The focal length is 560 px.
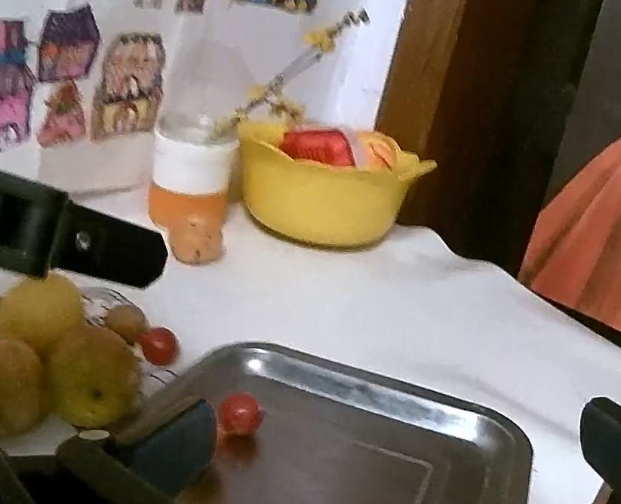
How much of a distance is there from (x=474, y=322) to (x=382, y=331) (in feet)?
0.332

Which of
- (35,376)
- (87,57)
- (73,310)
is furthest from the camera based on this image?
(87,57)

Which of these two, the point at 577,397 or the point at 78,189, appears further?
the point at 78,189

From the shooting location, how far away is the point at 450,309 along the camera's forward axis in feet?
1.652

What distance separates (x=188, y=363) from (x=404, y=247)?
33.7 centimetres

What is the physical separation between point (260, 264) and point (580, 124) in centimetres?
51.6

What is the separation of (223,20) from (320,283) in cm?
28.9

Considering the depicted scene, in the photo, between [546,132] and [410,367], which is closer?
[410,367]

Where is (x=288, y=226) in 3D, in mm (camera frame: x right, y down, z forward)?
(-22, -25, 558)

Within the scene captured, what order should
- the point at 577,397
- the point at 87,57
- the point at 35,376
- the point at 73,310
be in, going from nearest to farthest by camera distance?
1. the point at 35,376
2. the point at 73,310
3. the point at 577,397
4. the point at 87,57

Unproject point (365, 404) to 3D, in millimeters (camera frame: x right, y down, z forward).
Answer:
(32, 93, 334)

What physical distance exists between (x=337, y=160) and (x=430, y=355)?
211 millimetres

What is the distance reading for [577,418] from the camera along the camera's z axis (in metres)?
0.369

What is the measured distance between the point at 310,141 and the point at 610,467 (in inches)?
19.29

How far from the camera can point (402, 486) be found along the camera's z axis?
272mm

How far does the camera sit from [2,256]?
0.378 ft

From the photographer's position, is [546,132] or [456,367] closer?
[456,367]

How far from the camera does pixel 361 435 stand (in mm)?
309

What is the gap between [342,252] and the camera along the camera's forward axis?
58.3cm

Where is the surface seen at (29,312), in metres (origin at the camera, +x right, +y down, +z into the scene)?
(-0.159, 0.032, 0.287)

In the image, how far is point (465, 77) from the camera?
2.197ft

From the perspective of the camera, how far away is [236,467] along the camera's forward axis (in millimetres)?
271

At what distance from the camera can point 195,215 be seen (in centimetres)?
48.5
